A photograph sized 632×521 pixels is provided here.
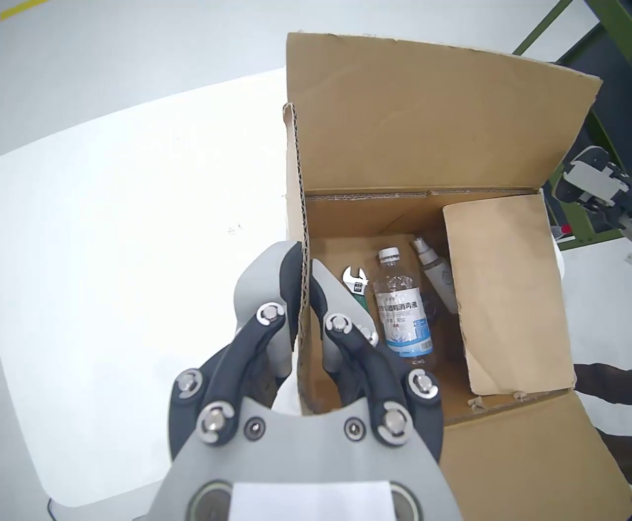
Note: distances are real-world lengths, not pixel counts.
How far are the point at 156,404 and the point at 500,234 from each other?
492mm

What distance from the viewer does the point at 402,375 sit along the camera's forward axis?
0.247 ft

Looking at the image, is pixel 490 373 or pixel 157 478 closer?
pixel 490 373

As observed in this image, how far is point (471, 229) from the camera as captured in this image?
0.809 ft

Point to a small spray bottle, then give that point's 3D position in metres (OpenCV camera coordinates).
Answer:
[434, 269], at (0.173, 0.009, 0.318)

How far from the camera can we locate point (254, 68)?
38.57 inches

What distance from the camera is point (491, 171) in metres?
0.22

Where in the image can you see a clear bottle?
(403, 306)

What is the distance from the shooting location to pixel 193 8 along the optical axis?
1079 millimetres

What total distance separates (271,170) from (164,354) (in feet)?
1.09

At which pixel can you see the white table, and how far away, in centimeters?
[124,222], 36.6 centimeters

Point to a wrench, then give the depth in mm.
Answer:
(356, 285), 326 mm

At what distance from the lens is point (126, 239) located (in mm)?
363

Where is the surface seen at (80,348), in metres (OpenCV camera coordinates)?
(-0.345, 0.129, 0.338)

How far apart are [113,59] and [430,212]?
4.786 ft

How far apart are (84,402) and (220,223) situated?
0.34m

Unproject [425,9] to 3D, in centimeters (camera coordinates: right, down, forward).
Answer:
(65.4, -140.5, 117.9)

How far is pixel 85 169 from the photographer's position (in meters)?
0.37

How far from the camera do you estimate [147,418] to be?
32.8 cm

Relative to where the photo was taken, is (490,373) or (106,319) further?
(106,319)

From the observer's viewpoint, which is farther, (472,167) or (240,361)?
(472,167)
